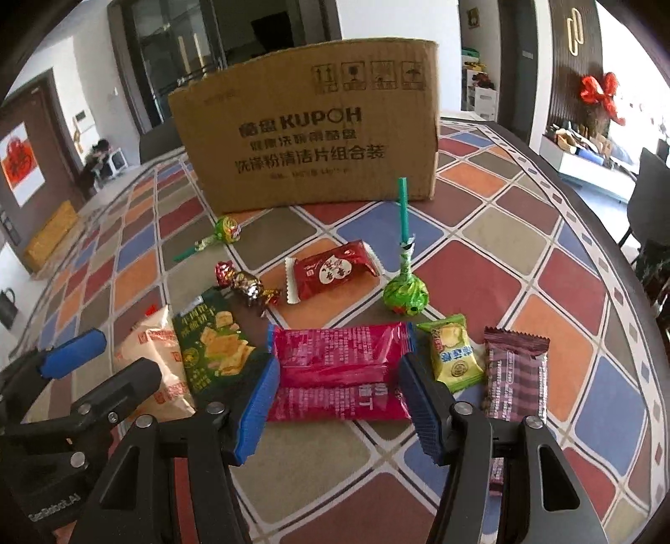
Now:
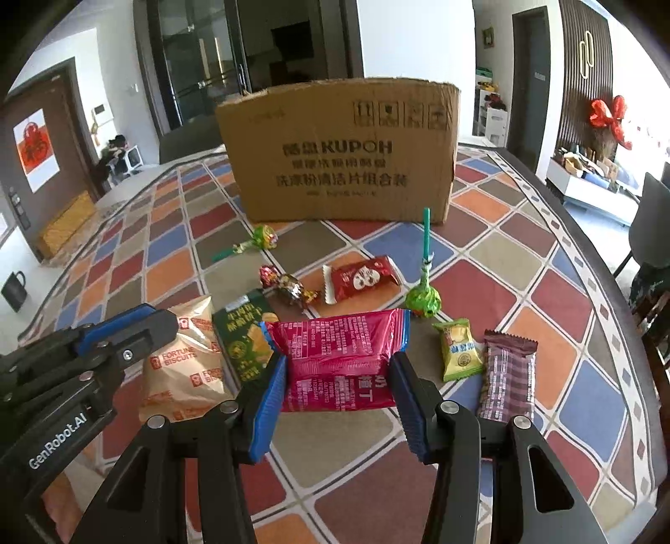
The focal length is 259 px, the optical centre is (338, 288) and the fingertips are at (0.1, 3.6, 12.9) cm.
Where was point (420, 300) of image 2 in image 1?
[401, 295]
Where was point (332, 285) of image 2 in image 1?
[295, 281]
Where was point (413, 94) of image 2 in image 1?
[382, 51]
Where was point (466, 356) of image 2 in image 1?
[462, 365]
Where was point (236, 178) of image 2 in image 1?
[195, 169]
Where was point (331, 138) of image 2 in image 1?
[291, 112]
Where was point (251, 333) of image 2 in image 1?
[204, 337]
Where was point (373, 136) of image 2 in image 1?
[338, 103]
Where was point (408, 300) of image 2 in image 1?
[387, 294]
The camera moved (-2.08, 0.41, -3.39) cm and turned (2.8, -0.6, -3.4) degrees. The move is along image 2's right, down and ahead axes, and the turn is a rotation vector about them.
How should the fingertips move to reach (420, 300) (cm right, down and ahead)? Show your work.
Same point in image 1: (401, 295)
Lens distortion: too large to triangulate
Depth by eye ~ 17.0 cm
Right of the camera ~ 5.6 cm
Down from the camera ~ 0.8 cm
Offset = (right, down, depth) - fingertips = (5.6, 0.8, 17.0) - (0.1, 3.6, 12.9) = (5.5, -2.8, 4.1) cm
Between the fingers? no
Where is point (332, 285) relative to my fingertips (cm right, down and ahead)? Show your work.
Same point in image 1: (295, 281)
Lens distortion: small
Corrected for the turn = (295, 281) rotated by (-2.8, 0.6, 3.4) degrees = (298, 291)
Disparity in x = 298 - 332 = -34 px
Pixels from centre = 298 - 338 = -40 px
Depth = (focal length * move right - pixels from centre * move ahead) / disparity = (259 * (-2.08) - (-40) * (-3.39)) / (-34) = (-538.72 - 135.6) / (-34) = -674.32 / (-34) = 19.8 cm
Right of the camera = (x - centre x) * depth / focal length = (332 - 338) * 19.8 / 259 = -0.5 cm
Down from the camera = (y - centre y) * depth / focal length = (285 - 288) * 19.8 / 259 = -0.2 cm
Offset = (right, down, depth) - fingertips = (-0.5, -0.2, 19.8) - (0.1, 3.6, 12.9) = (-0.6, -3.8, 6.9) cm
Between the fingers? no
